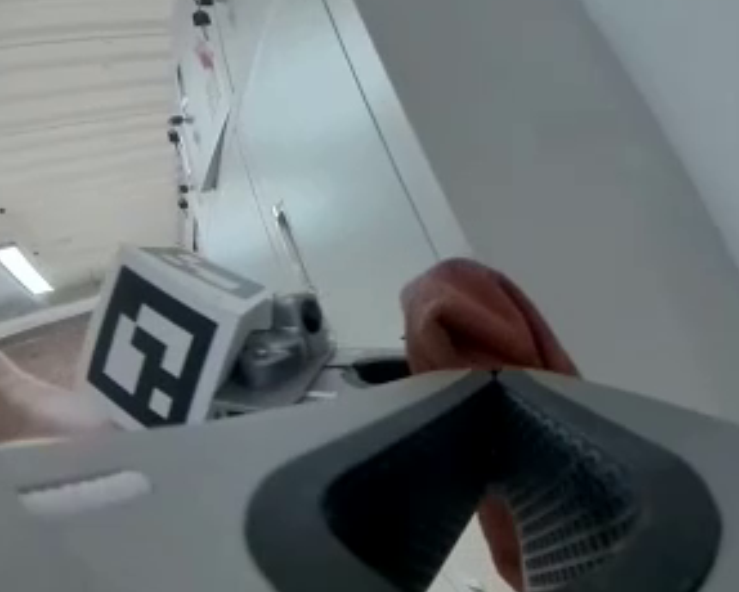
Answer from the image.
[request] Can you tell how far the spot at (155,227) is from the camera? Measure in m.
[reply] 4.142
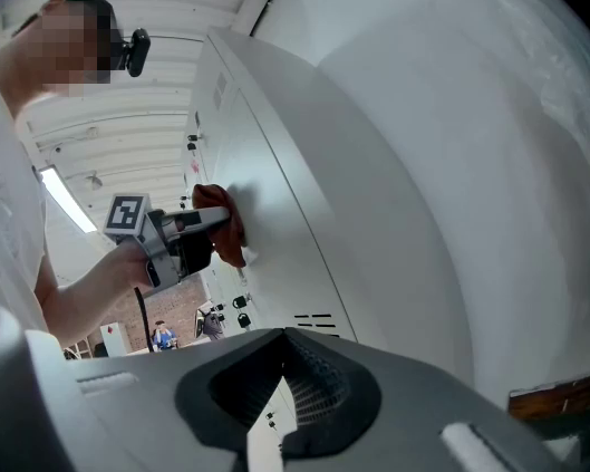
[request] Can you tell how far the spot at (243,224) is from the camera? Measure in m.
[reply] 0.261
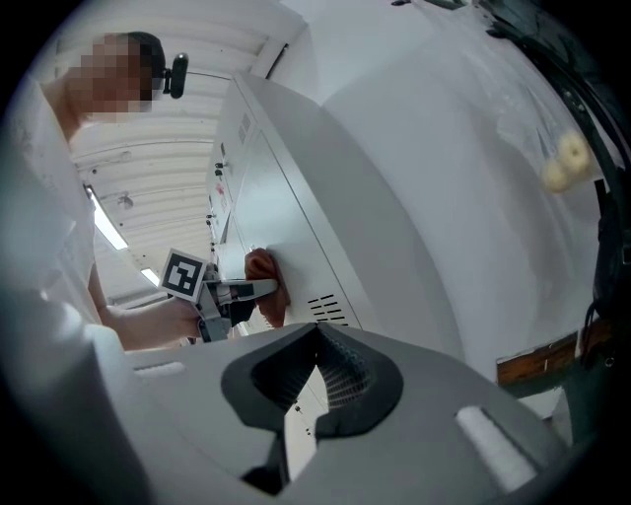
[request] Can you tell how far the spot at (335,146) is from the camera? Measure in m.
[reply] 0.319
